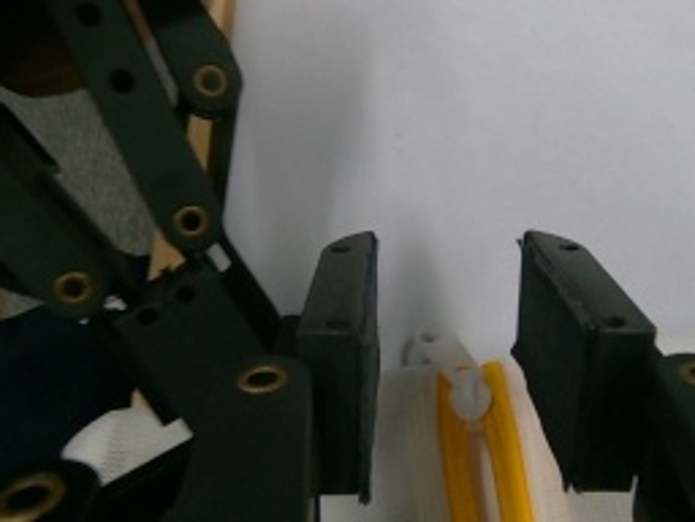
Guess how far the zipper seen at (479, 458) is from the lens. About 11.4 centimetres
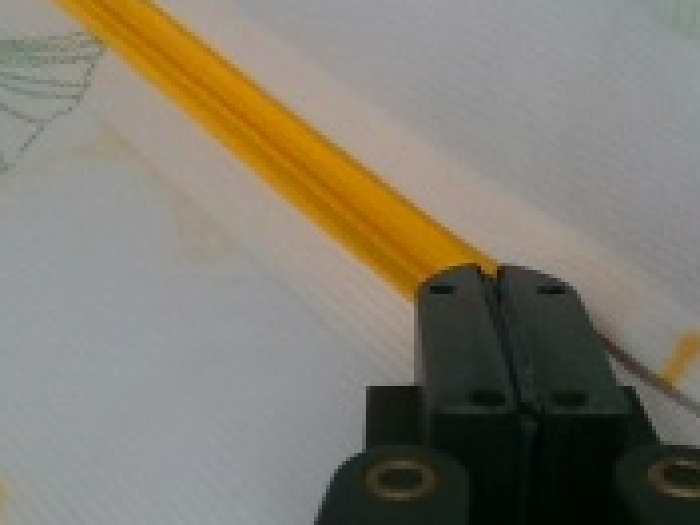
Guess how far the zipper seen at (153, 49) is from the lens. About 15.6 centimetres
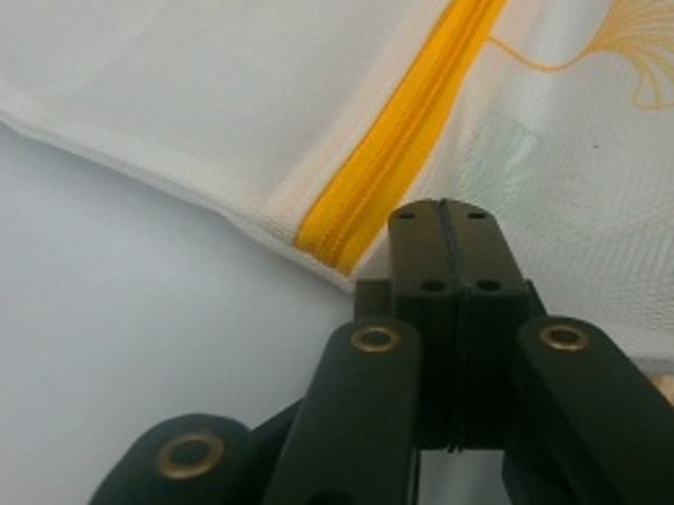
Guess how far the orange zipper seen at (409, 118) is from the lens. About 12.6 centimetres
